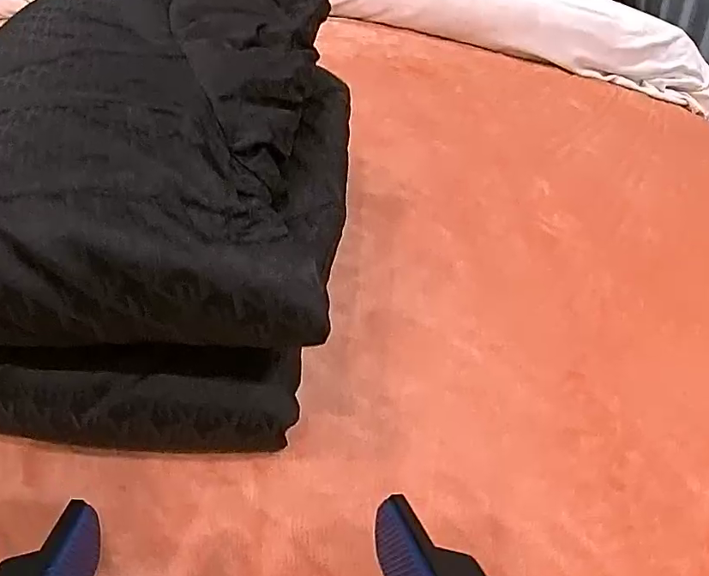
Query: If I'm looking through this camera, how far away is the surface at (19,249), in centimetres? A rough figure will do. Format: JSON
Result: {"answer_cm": 15}
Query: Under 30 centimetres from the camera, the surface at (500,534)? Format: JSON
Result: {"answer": true}
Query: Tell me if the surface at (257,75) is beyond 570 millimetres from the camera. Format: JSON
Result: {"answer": false}
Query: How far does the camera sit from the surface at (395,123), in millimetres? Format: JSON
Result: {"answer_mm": 502}
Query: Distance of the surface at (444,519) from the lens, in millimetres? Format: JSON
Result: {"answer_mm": 207}
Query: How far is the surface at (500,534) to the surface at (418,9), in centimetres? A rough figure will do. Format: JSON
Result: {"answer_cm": 94}
